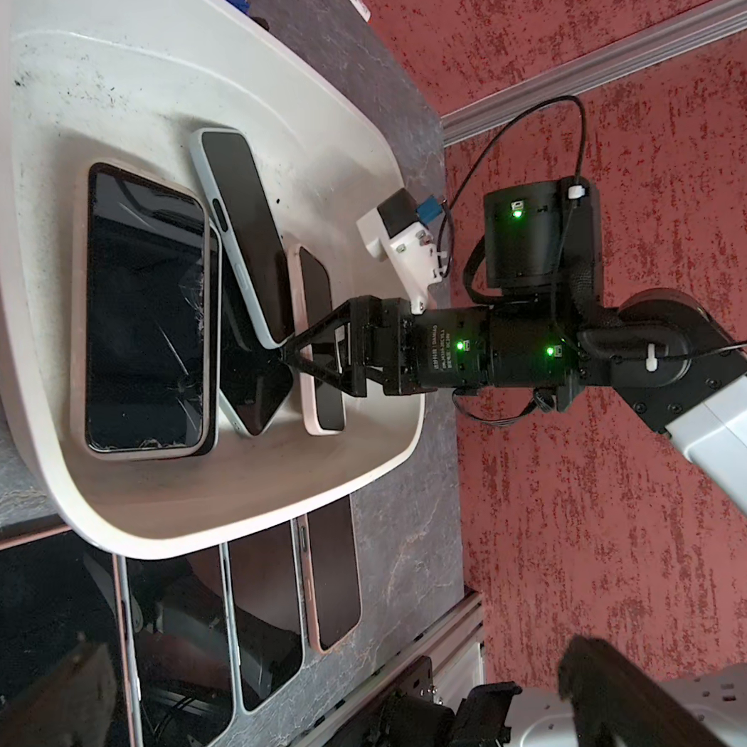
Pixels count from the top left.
Gripper needs to face the phone at (225, 163). What's the shift across and up/down? No need to be exact. Say it as you would aloud.
Answer: left by eighty-four millimetres; up by seventy millimetres
What's the depth of the phone at (225, 163) in this frame? No need to be exact. Say it as you would aloud.
Answer: three hundred fifty-one millimetres
